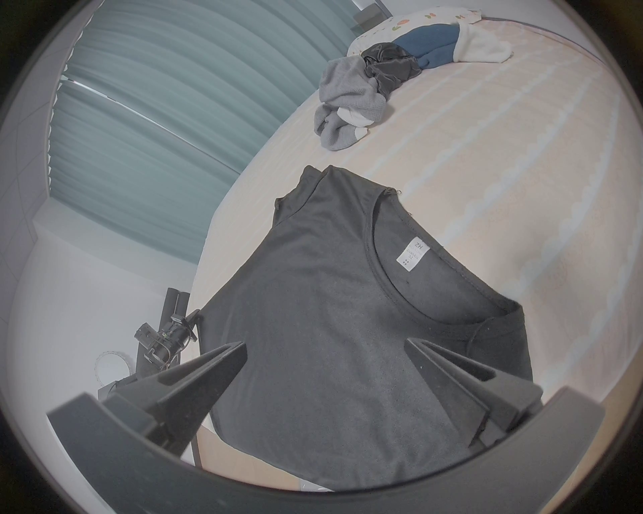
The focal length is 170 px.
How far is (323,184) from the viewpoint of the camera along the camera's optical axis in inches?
11.41

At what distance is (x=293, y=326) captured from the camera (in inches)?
9.20

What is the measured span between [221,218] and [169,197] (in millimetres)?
1220

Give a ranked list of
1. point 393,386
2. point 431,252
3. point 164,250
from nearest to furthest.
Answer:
point 393,386 < point 431,252 < point 164,250

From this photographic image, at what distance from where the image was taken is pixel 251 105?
1042 millimetres

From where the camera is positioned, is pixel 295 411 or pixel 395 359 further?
pixel 295 411

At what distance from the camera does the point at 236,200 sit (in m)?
0.858

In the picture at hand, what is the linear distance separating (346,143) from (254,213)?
0.368 meters

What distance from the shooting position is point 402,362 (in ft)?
0.425

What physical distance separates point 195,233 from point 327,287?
2437mm

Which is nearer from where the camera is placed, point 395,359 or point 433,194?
point 395,359

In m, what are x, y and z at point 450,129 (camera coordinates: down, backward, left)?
(-0.174, -0.167, -0.176)

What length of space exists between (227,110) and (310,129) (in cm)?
114.4

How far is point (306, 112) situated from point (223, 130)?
3.141ft

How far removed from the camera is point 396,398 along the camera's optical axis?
0.118 meters

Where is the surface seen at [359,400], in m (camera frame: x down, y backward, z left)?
(0.139, -0.138, -0.037)

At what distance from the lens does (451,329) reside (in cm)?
11.3

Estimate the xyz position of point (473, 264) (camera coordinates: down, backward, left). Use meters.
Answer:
(0.006, -0.119, -0.131)

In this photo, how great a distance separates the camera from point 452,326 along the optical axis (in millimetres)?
114

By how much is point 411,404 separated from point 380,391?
0.030 metres

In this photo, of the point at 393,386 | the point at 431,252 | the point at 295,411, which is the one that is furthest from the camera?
the point at 295,411

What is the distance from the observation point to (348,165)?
0.283m

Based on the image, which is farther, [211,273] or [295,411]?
[211,273]
